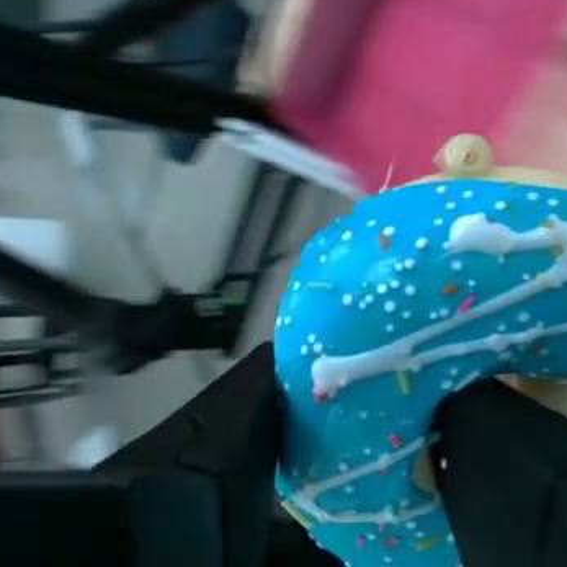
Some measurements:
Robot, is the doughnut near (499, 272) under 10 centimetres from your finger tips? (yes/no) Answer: yes
